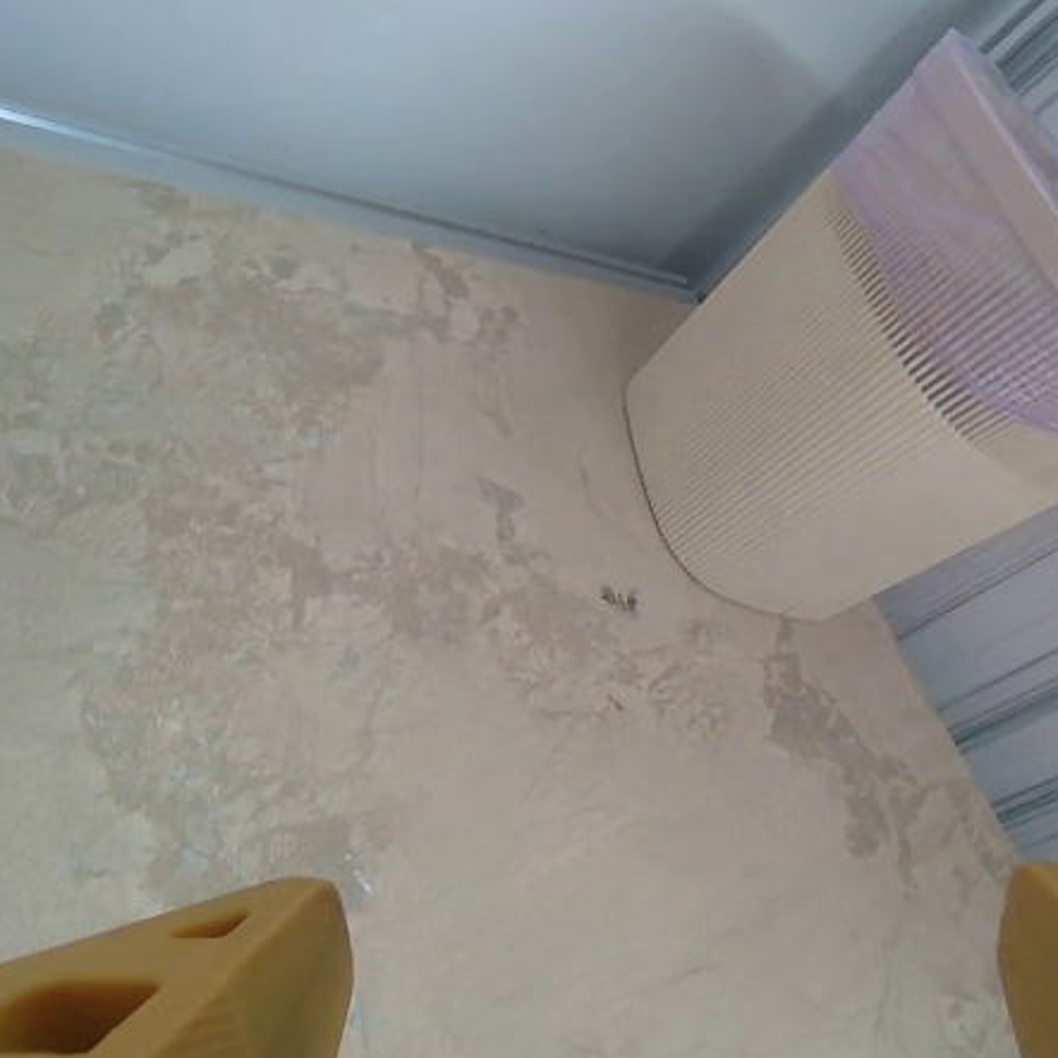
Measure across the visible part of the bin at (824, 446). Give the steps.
Actual size ≈ 23.3 cm
Opposite edges: (789, 208), (981, 540)
Size in the image = √((981 - 789)² + (540 - 208)²) = 384 px
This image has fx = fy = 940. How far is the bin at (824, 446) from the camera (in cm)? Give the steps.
Depth = focal length × actual size / size in the image = 940 × 23.3 / 384 = 57.0 cm
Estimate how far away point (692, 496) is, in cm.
60.5
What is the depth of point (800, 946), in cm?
51.3
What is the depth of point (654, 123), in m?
0.752
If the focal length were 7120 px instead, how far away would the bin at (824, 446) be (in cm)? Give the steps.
Depth = focal length × actual size / size in the image = 7120 × 23.3 / 384 = 432.0 cm
